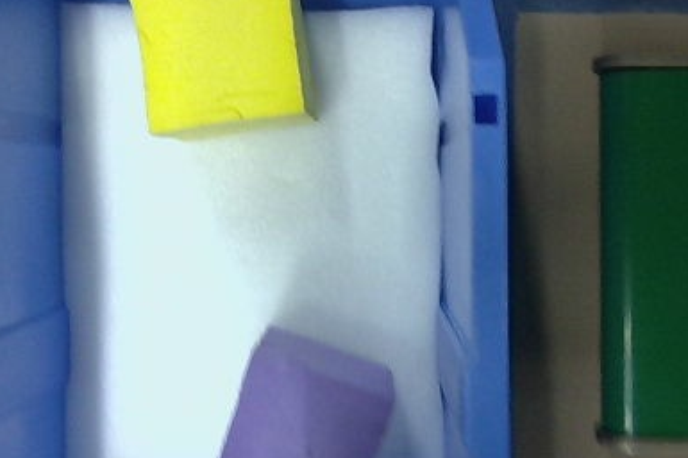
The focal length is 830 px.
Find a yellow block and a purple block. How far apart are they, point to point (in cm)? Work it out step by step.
Yellow block: at (218, 43), depth: about 31.9 cm
Purple block: at (302, 437), depth: about 32.8 cm
Gap in the image plane: about 15.7 cm
Depth gap = 32.8 - 31.9 = 0.9 cm
Distance = sqrt(gap in the image plane^2 + depth gap^2) = sqrt(15.7^2 + 0.9^2) = 15.7 cm
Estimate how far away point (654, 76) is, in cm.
33.6
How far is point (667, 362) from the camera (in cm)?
33.8
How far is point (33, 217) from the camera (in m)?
0.348
